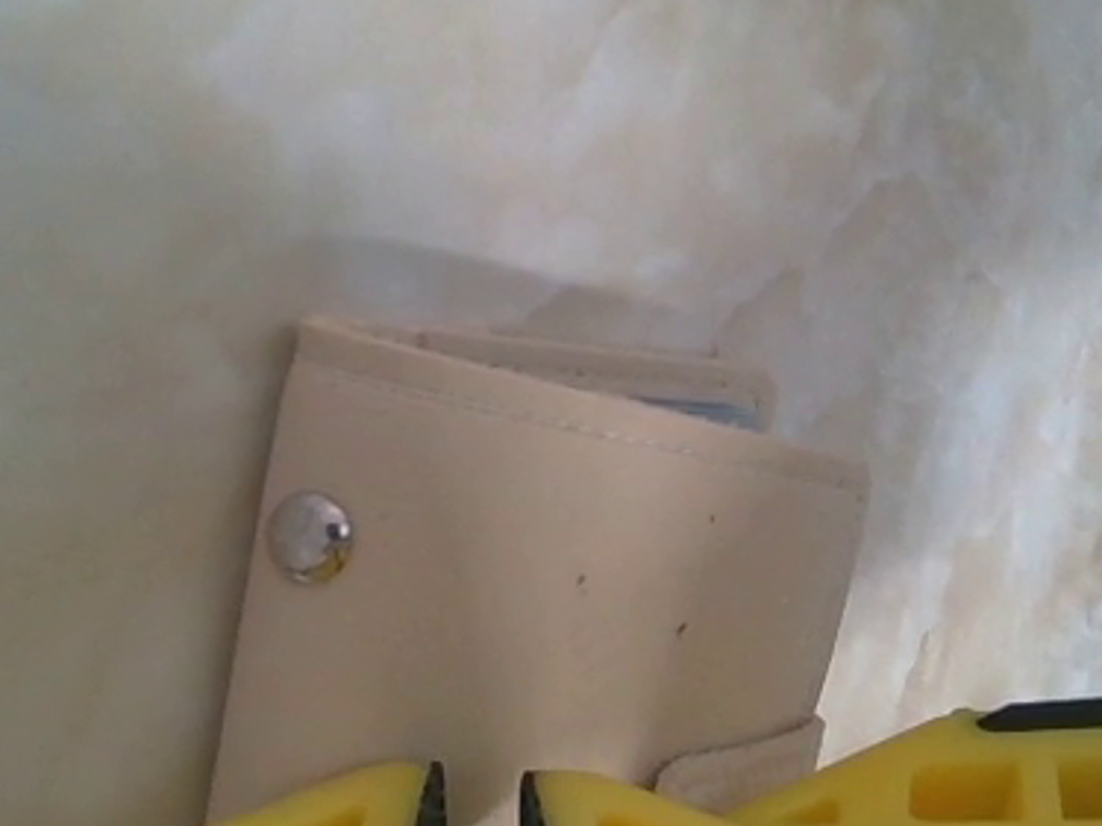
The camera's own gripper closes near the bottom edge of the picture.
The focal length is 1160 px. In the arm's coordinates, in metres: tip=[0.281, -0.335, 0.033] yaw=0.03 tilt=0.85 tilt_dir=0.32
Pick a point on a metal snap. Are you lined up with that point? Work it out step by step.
Metal snap: pixel (312, 542)
Where the gripper would land if it went straight down: (451, 805)
Gap right in the picture: about -0.008 m
Gap up in the picture: about 0.024 m
Picture right, in the arm's axes = (cos(yaw), sin(yaw)) = (cos(0.03), sin(0.03)) = (1.000, 0.030)
Picture up, in the arm's axes = (-sin(yaw), cos(yaw)) = (-0.030, 1.000)
Move = gap right * picture right + gap up * picture up = -0.008 * (1.000, 0.030) + 0.024 * (-0.030, 1.000) = (-0.009, 0.024) m
Target = tip + move = (0.281, -0.335) + (-0.009, 0.024) = (0.272, -0.311) m
Length of the move = sqrt((-0.009)^2 + 0.024^2) = 0.026 m
Lined up (within 0.02 m)? 0.026 >= 0.02, so no
